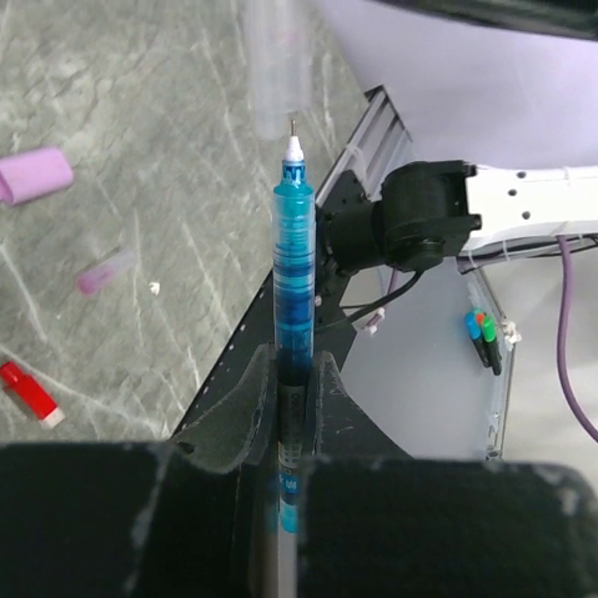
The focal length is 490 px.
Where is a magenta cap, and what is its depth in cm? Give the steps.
Pixel: (21, 177)
Edges: (20, 153), (31, 198)
Size in the image = √((31 - 20)² + (198 - 153)²) = 46 px
Physical size ≈ 2.5 cm
Depth = focal length · physical size / size in the image = 490 · 2.5 / 46 = 26.6 cm
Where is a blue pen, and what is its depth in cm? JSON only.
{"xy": [294, 196], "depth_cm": 10.3}
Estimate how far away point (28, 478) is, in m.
0.032
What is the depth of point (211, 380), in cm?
36.2
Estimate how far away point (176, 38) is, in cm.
38.9
